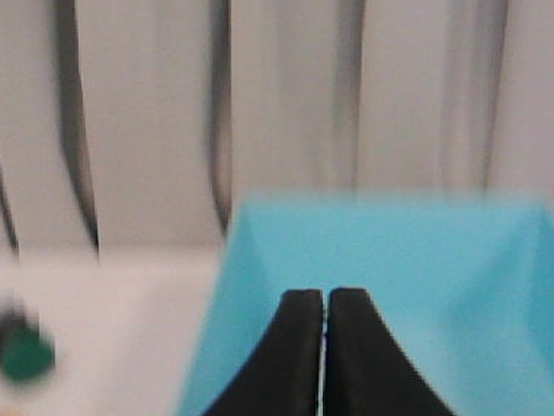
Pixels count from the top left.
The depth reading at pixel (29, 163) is 672 millimetres.
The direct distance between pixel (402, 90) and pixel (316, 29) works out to 91 millimetres.
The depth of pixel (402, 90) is 614 millimetres.
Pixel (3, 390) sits 525 millimetres from the camera.
